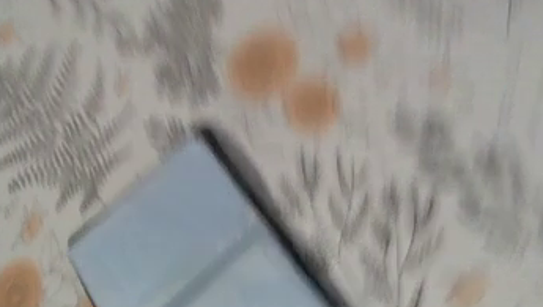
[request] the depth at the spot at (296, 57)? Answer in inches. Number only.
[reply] 14.3
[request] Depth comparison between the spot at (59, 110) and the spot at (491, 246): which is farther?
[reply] spot at (59, 110)
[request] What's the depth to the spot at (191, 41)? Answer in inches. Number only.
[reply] 15.7
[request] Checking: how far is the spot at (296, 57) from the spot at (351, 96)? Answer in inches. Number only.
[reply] 1.6
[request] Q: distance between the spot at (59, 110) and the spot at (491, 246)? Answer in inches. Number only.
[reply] 10.7
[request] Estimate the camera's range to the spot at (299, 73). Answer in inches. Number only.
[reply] 14.2
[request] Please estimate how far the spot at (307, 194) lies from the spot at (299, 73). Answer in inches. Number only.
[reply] 2.7
